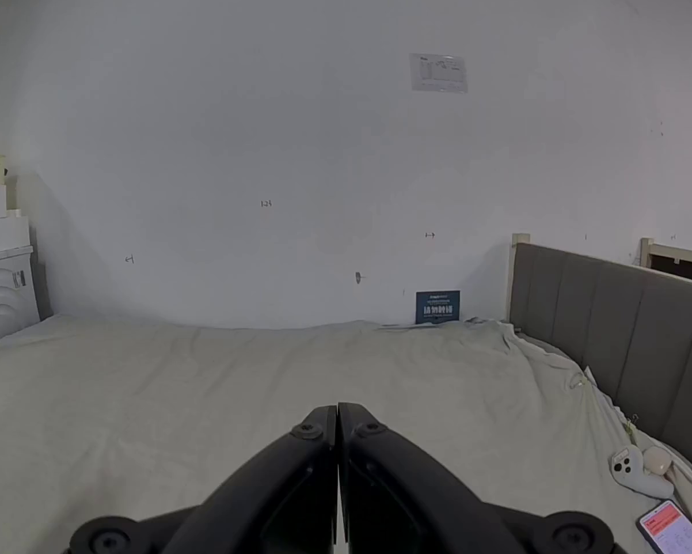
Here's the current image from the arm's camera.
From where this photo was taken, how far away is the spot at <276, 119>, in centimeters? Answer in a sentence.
The camera is separated from the spot at <276, 119> by 112.0 centimeters.

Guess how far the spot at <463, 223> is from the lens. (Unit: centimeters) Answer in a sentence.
From where the picture was taken, the spot at <463, 223> is about 119.8 centimeters away.

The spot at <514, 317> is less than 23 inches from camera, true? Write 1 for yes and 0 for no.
0

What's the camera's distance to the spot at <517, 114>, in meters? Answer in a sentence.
Measured from the camera, the spot at <517, 114> is 1.109 meters away.

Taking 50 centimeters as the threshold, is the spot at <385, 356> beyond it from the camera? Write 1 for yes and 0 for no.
1

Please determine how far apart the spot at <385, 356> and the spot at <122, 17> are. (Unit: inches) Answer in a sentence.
The straight-line distance between the spot at <385, 356> and the spot at <122, 17> is 74.7 inches.

